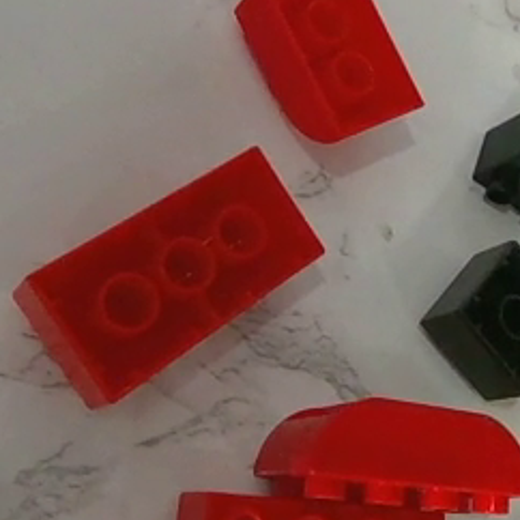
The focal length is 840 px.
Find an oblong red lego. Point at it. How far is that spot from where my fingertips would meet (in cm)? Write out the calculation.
Where the fingertips would meet: at (379, 497), depth ≈ 9.5 cm
Oblong red lego: at (381, 452), depth ≈ 19.3 cm
Ahead = object depth - fingertip depth = 19.3 - 9.5 = 9.8 cm
Right of the fingertips ≈ 0.1 cm
Down from the fingertips ≈ 2.0 cm
Straight-line distance = sqrt(ahead^2 + right^2 + down^2) = sqrt(9.8^2 + 0.1^2 + 2.0^2) = 10.0 cm
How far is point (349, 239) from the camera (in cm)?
24.1
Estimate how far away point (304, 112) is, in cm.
22.6
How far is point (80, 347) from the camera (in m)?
0.173
